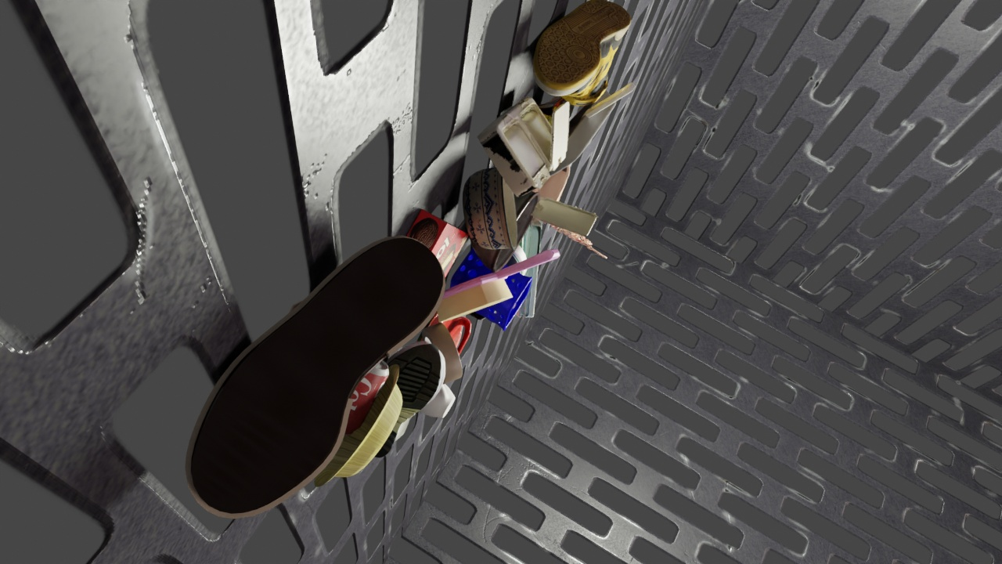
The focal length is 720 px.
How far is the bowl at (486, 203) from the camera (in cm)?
95.7
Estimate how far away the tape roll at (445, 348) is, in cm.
113.6
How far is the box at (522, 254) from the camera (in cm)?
138.4
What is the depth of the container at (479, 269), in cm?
121.3
